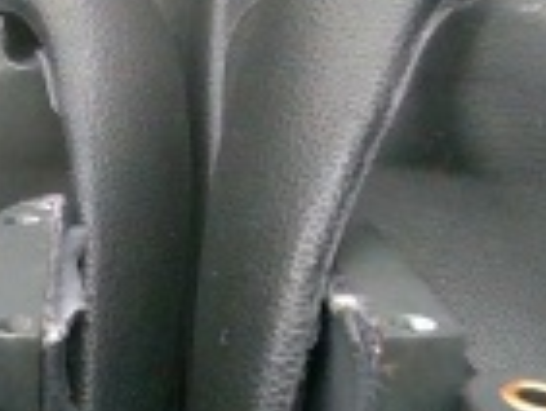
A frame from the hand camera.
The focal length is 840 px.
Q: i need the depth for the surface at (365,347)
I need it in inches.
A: about 3.0 inches
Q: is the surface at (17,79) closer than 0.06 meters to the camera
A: no
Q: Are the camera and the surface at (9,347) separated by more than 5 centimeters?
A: yes
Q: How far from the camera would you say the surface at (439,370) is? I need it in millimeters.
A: about 75 millimeters
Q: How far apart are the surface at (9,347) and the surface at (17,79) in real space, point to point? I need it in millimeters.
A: about 100 millimeters
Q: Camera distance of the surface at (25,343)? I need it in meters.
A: about 0.070 meters
